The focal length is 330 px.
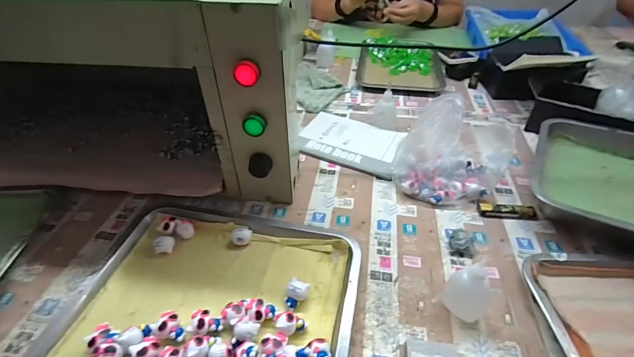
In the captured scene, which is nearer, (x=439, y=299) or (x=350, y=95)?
(x=439, y=299)

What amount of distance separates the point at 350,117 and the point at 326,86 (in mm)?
123

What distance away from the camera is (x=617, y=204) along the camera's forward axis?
0.475 meters

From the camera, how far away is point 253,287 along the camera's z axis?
40.0cm

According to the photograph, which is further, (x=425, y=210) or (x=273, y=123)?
(x=425, y=210)

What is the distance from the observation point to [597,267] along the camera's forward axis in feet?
1.348

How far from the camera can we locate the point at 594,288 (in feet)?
1.316

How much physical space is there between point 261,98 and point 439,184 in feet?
0.985

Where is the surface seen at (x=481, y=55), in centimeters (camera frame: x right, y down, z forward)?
(40.9, -30.5, 82.0)

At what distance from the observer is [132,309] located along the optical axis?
0.376 m

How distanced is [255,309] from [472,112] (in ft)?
1.929

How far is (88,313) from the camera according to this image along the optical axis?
14.43 inches

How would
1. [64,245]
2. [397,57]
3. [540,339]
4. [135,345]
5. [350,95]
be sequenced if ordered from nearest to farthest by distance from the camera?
[135,345]
[540,339]
[64,245]
[350,95]
[397,57]

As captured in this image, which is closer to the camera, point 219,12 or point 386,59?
point 219,12

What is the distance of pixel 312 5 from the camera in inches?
44.31

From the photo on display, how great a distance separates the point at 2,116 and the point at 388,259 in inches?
29.38

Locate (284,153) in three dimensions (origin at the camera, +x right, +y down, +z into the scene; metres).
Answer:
(-0.043, -0.034, 0.443)

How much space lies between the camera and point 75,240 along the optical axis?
0.461m

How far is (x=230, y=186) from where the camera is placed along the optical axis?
0.494 m

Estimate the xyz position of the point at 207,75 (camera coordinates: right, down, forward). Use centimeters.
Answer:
(-12.7, -12.0, 38.3)

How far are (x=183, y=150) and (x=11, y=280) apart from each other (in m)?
0.283

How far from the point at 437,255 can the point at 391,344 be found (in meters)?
0.140

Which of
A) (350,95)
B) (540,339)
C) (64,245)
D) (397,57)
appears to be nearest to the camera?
(540,339)
